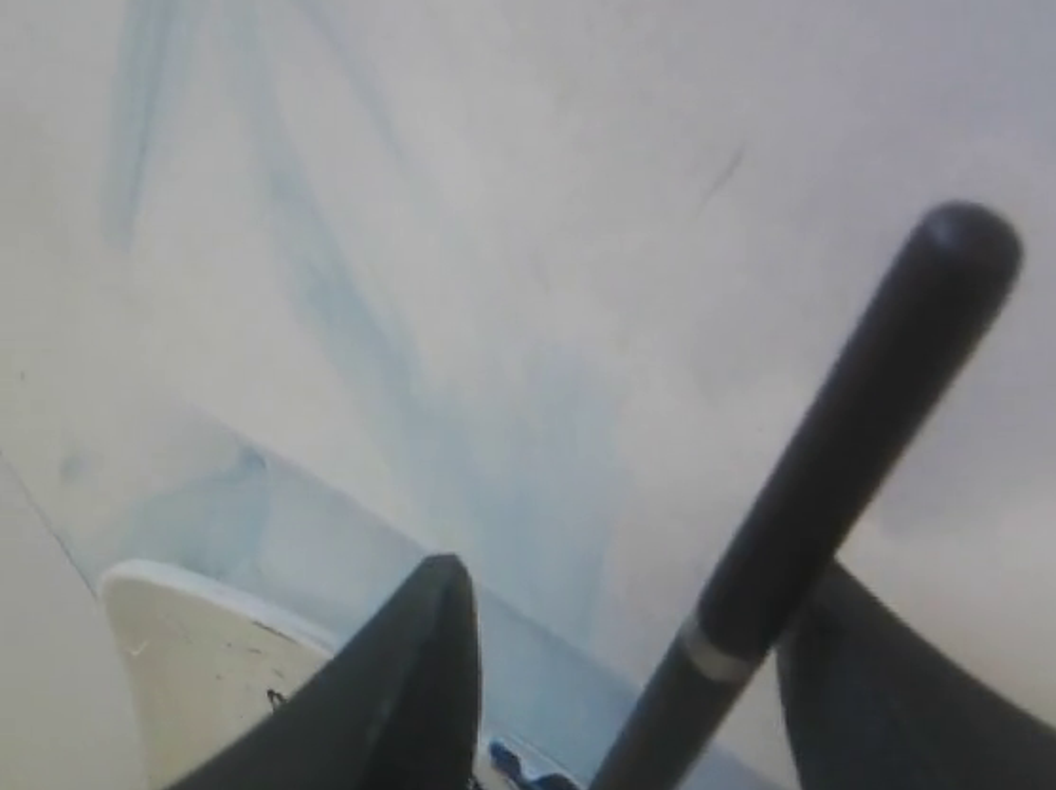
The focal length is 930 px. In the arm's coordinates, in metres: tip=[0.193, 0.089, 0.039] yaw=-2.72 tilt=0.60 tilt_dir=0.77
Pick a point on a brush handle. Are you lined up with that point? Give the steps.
Brush handle: at (835, 474)
Spot straight below the gripper: (726, 503)
Error right in the picture ≈ 0.025 m
Error up in the picture ≈ 0.041 m
Picture right, in the arm's axes = (cos(yaw), sin(yaw)) = (cos(-2.72), sin(-2.72)) = (-0.912, -0.409)
Picture up, in the arm's axes = (-sin(yaw), cos(yaw)) = (0.409, -0.912)
Move = error right × picture right + error up × picture up = 0.025 × (-0.912, -0.409) + 0.041 × (0.409, -0.912) = (-0.006, -0.048) m
New position = tip + move = (0.193, 0.089) + (-0.006, -0.048) = (0.187, 0.041) m
Length of the move = √((-0.006)² + (-0.048)²) = 0.048 m
Lined up (within 0.02 m)? 0.048 ≥ 0.02, so no
